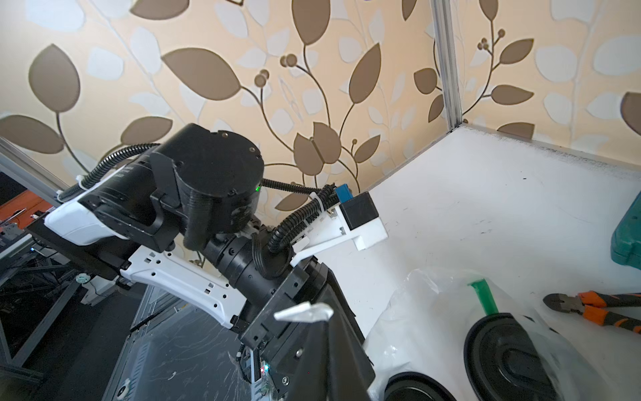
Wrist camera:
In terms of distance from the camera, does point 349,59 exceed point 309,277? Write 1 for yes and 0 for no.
1

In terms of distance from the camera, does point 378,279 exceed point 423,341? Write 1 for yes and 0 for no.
1

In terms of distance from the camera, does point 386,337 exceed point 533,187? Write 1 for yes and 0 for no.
0

